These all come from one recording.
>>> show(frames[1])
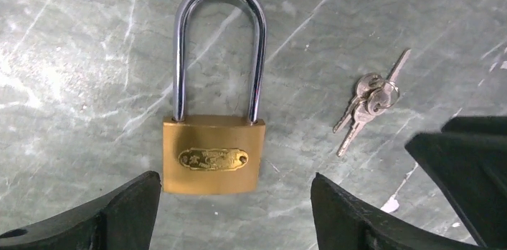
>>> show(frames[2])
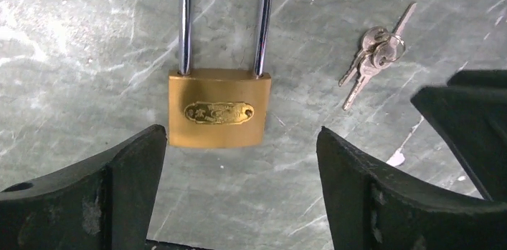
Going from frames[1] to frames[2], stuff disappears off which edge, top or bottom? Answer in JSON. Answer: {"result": "top"}
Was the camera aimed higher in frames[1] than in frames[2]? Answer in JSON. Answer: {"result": "yes"}
